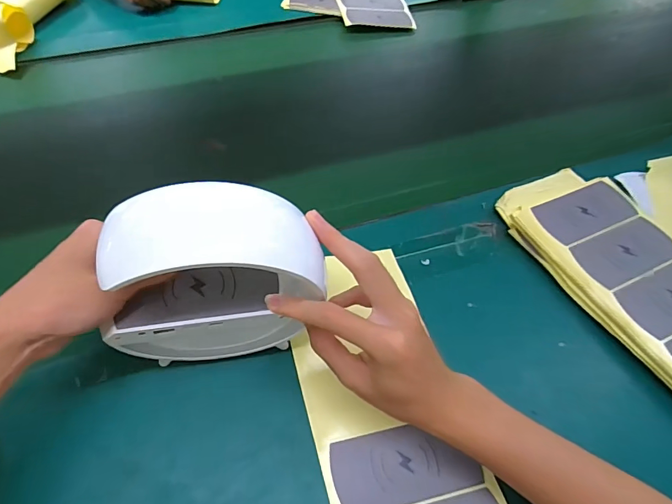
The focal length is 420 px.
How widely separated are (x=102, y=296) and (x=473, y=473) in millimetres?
282

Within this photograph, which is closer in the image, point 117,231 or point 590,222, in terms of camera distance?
point 117,231

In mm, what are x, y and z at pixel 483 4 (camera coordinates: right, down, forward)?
(255, -438, 759)

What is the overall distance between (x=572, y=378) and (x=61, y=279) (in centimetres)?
39.8

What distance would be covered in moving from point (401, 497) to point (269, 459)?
9.5 centimetres

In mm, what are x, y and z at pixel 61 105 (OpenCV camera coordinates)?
(-365, -194, 504)

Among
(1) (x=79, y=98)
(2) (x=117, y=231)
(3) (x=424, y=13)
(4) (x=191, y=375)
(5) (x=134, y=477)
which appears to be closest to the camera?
(2) (x=117, y=231)

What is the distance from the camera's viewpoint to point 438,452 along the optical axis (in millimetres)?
323

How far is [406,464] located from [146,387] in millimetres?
203

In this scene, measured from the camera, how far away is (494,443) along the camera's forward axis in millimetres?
284

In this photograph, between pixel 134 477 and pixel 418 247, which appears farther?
pixel 418 247

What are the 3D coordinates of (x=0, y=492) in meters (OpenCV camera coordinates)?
(-0.219, 0.157, 0.253)

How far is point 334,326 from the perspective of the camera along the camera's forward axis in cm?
25.9

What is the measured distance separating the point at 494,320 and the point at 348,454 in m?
0.178

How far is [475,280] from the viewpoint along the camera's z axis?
0.414m

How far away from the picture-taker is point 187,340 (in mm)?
273

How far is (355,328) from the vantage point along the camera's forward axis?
10.17 inches

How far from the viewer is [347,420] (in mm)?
324

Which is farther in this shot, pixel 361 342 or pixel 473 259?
pixel 473 259

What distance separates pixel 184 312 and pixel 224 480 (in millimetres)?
127

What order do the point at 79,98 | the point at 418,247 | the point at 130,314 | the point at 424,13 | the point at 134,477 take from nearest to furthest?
the point at 130,314
the point at 134,477
the point at 418,247
the point at 79,98
the point at 424,13

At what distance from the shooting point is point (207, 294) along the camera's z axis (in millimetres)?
269

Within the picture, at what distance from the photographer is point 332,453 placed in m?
0.312
